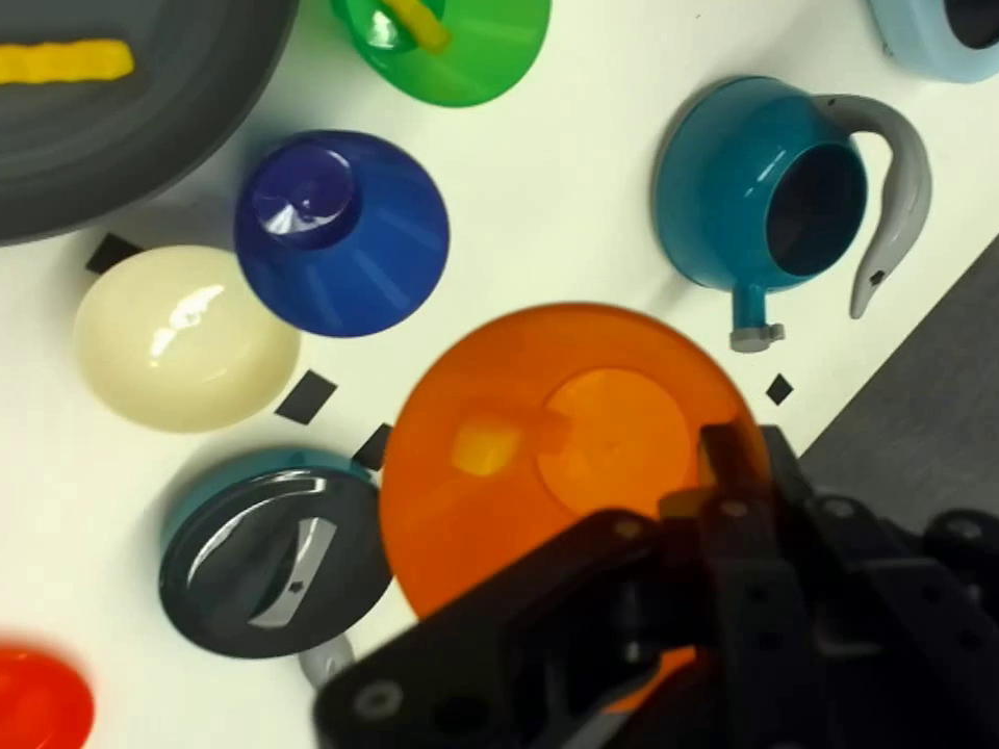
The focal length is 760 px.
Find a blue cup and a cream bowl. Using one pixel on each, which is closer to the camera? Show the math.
Blue cup: pixel (343, 233), depth ≈ 28.8 cm
Cream bowl: pixel (187, 338), depth ≈ 32.9 cm
Compare the depths: 28.8 < 32.9
Closer to the camera: blue cup
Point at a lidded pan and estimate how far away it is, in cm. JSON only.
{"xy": [270, 561], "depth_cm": 39.7}
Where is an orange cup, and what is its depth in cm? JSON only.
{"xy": [614, 437], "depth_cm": 18.0}
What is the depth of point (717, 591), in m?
0.098
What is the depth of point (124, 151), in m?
0.291
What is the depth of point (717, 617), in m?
0.093
